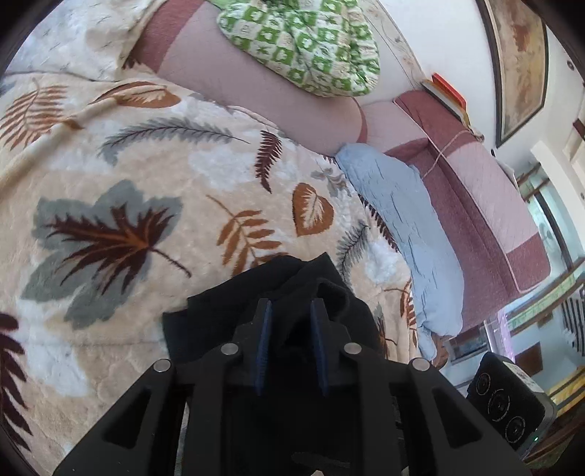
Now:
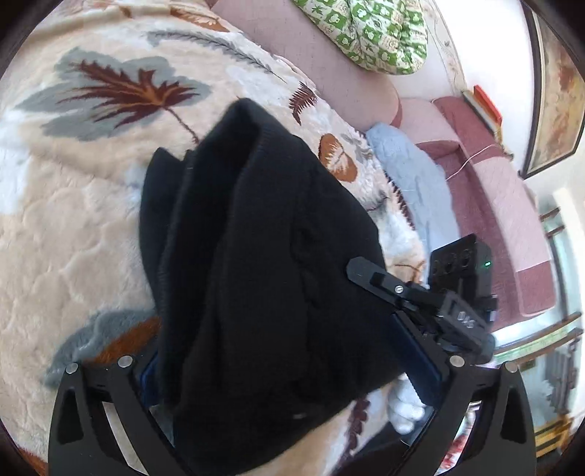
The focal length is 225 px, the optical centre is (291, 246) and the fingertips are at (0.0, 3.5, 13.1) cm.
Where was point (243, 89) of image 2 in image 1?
[210, 181]
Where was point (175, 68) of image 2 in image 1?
[142, 190]
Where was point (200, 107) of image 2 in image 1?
[179, 230]
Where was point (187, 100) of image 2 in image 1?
[166, 228]
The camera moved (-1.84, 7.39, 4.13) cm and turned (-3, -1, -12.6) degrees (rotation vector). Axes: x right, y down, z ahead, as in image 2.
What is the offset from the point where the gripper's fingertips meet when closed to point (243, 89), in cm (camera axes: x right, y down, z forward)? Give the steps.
In image 1: (210, 181)
Lens distortion: too large to triangulate
Depth by eye ≈ 22.0 cm
Right of the camera ≈ -5.8 cm
Down from the camera ≈ -18.9 cm
From the fingertips = (right, down, depth) − fingertips = (-5.8, -18.9, 22.0) − (0.0, 3.5, 13.1) = (-5.8, -22.4, 8.9) cm
Would closing now pinch that exact spot? no
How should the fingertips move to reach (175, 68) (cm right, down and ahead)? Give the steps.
In image 1: (142, 190)
Lens distortion: too large to triangulate
Depth by eye ≈ 14.4 cm
Right of the camera ≈ -11.2 cm
Down from the camera ≈ -17.1 cm
From the fingertips = (right, down, depth) − fingertips = (-11.2, -17.1, 14.4) − (0.0, 3.5, 13.1) = (-11.2, -20.6, 1.3) cm
Would closing now pinch that exact spot? no
